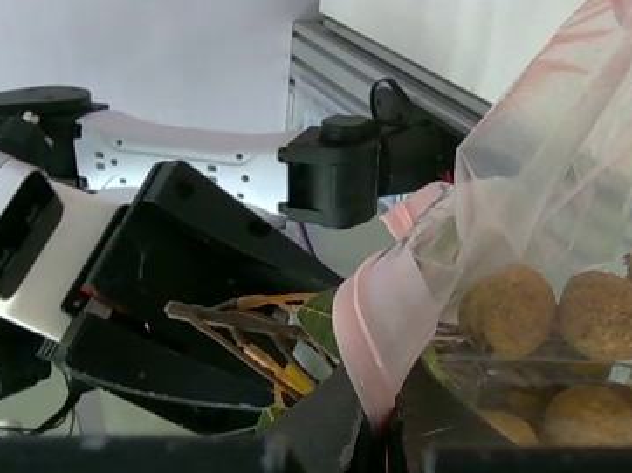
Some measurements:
Seen from the camera, point x=178, y=67 lies at a depth of 74.8 centimeters.
Seen from the camera, point x=72, y=332 lies at a depth of 25.3 centimeters.
Seen from the camera, point x=395, y=400 lies at a depth of 10.6 centimeters.
Seen from the camera, point x=67, y=325 lies at a depth of 26.2 centimeters.
Seen from the camera, point x=610, y=369 lies at a depth of 16.2 centimeters.
